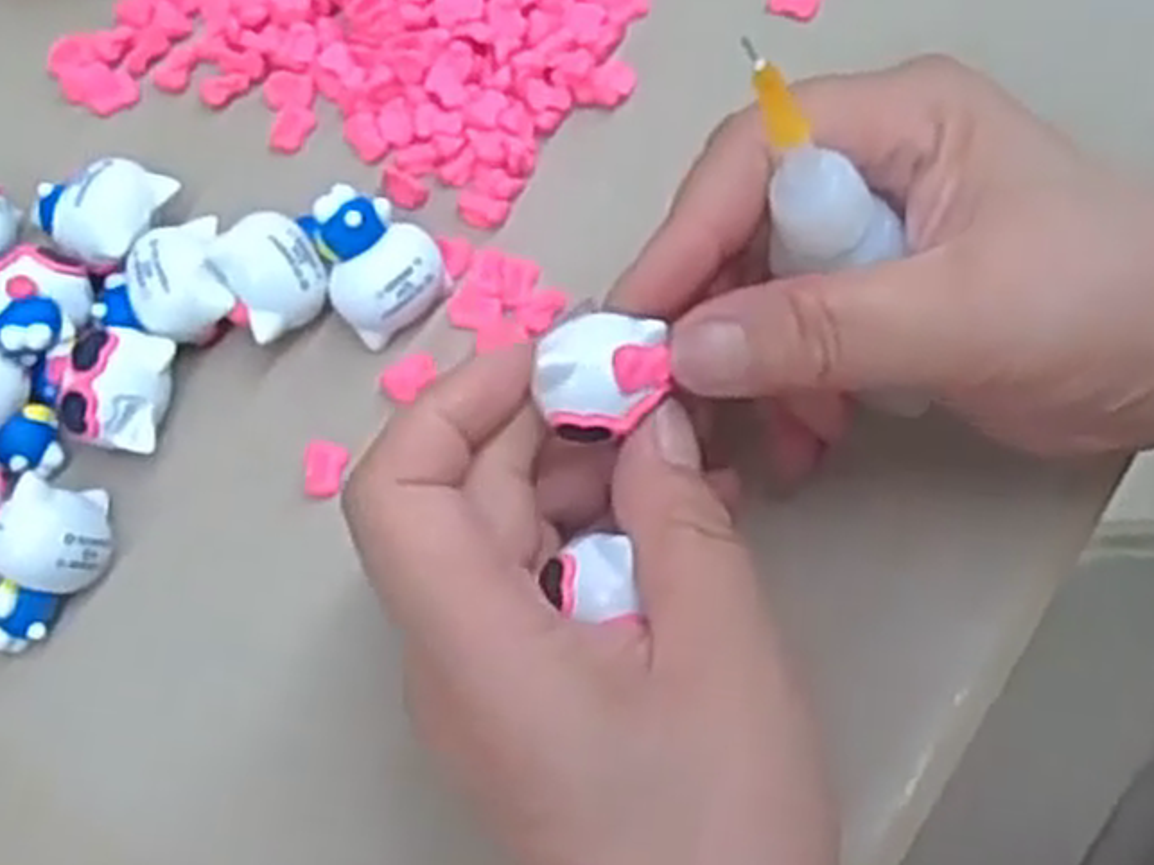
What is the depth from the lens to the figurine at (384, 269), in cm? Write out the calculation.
Edges: (316, 200), (427, 318)
Actual size across the line of sight ≈ 3.6 cm
Size in pixels = √((427 - 316)² + (318 - 200)²) = 162 px
Focal length ≈ 1430 px
Distance from the camera = focal length × actual size / size in pixels = 1430 × 3.6 / 162 = 31.8 cm
